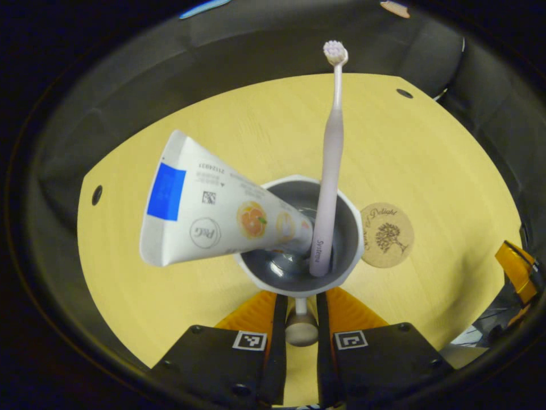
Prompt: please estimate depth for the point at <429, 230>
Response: About 18.2 centimeters

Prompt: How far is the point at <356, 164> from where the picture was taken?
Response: About 23.1 centimeters

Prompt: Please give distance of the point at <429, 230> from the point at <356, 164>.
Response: About 15.3 centimeters

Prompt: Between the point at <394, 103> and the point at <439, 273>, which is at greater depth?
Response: The point at <394, 103>

